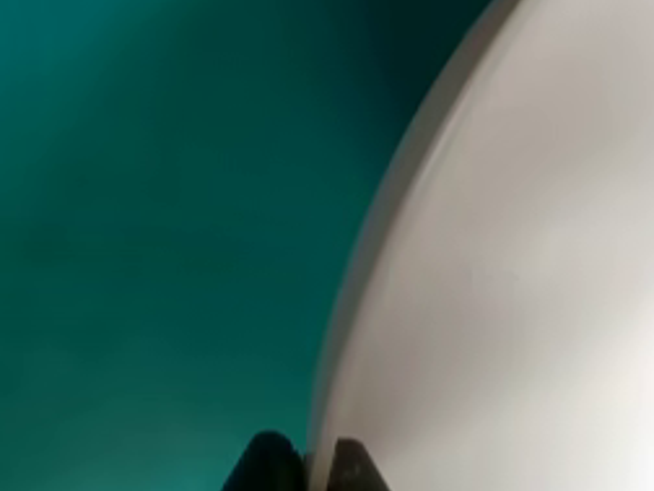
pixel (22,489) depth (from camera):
200 millimeters
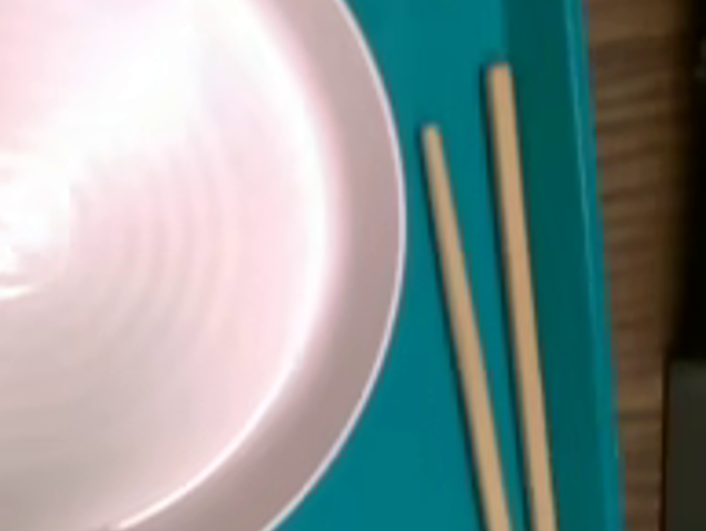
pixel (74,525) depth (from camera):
275 millimeters
